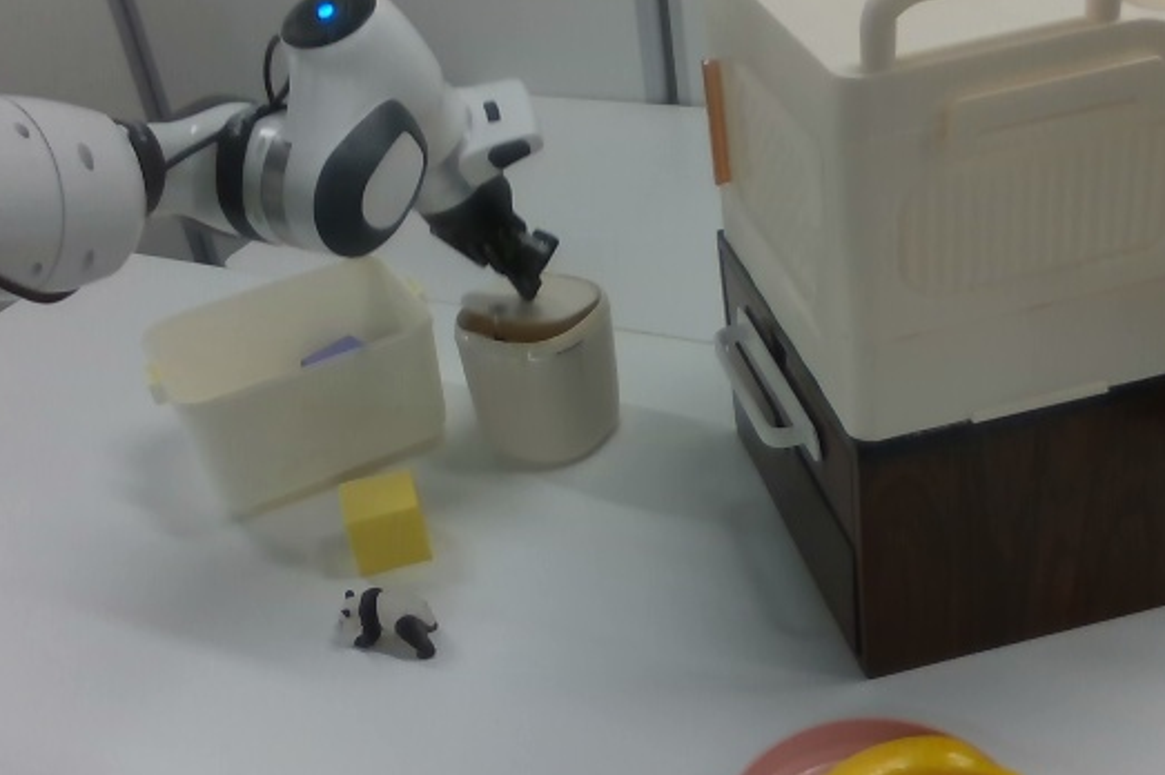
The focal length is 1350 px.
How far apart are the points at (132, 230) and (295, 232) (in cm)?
18.3
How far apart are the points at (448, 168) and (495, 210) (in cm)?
7.7
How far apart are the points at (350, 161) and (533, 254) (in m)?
0.249
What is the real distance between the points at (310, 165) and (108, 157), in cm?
18.6
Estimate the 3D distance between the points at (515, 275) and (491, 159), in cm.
16.3
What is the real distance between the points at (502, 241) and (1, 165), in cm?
48.6
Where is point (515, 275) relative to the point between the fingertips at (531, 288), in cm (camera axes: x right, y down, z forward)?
-1.0, -0.7, -4.8
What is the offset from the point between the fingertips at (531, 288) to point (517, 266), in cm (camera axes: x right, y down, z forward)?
-0.8, -1.5, -5.0
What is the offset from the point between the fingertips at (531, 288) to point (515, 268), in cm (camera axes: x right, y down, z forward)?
-1.0, -1.2, -5.6
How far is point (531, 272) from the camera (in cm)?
114.7
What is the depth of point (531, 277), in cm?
115.7
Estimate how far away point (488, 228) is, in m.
1.086
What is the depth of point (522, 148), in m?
1.027
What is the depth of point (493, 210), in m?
1.079
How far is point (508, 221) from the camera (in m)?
1.098
